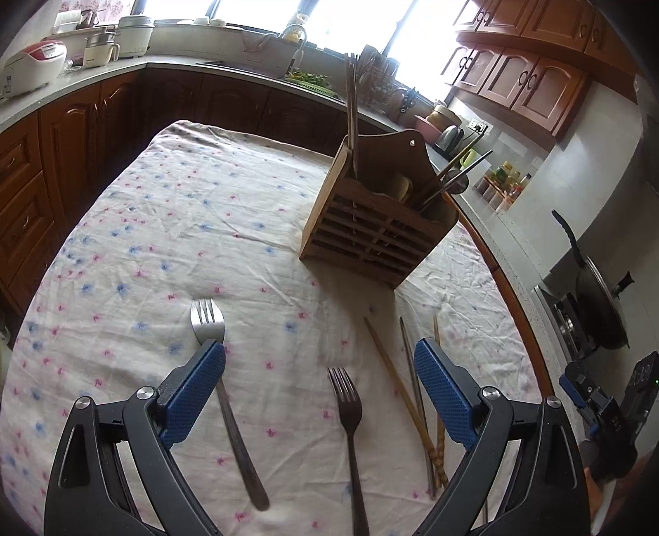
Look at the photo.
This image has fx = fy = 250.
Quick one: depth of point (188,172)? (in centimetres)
The distance from the camera to point (188,172) is 32.6 centimetres.
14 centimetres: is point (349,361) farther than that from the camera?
Yes
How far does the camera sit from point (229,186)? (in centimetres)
Point (229,186) sits 34.3 centimetres from the camera.
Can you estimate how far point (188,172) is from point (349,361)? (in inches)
The Euclidean distance from point (349,361) to point (188,172) measures 13.6 inches.
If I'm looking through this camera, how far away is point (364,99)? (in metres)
The distance between the lens and point (364,99) is 1.365 metres.
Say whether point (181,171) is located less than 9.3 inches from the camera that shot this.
No
